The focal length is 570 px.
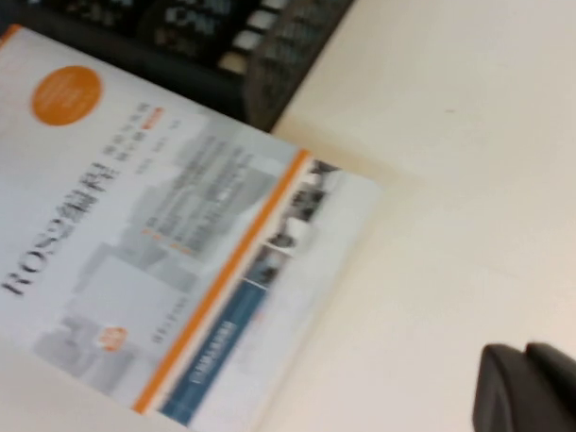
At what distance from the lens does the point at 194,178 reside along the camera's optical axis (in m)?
0.40

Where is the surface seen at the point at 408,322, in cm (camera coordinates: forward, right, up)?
(39.7, 8.4, -7.4)

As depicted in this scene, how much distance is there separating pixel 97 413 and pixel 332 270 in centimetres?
18.2

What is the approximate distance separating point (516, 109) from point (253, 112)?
21.4cm

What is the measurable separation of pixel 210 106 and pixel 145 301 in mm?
148

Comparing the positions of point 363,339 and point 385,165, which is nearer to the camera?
point 363,339

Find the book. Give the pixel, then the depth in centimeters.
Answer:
(150, 230), 38.5 centimeters

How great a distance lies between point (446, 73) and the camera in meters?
0.48

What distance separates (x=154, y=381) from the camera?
1.126 ft

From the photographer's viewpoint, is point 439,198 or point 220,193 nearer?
point 220,193

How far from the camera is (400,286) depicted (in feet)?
1.34

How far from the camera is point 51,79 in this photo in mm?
431

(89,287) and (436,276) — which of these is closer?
(89,287)

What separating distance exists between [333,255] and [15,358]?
0.23 m

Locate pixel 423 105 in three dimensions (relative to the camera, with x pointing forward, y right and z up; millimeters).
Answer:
(472, 111, 91)

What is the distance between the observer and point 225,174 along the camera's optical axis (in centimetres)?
40.0

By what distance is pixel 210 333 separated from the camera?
0.35 meters

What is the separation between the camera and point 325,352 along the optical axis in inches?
15.40
